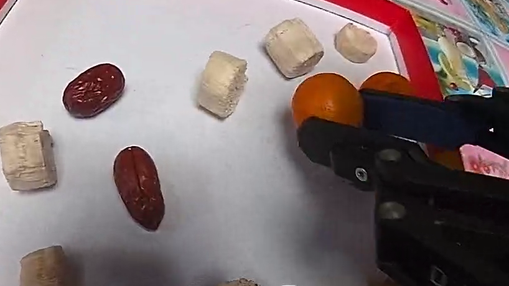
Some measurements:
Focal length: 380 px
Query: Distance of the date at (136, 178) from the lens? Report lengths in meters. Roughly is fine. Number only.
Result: 0.14
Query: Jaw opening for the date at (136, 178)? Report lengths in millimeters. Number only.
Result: 16
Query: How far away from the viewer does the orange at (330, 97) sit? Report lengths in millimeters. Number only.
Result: 145
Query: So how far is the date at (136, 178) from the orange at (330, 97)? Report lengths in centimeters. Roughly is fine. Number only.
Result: 8
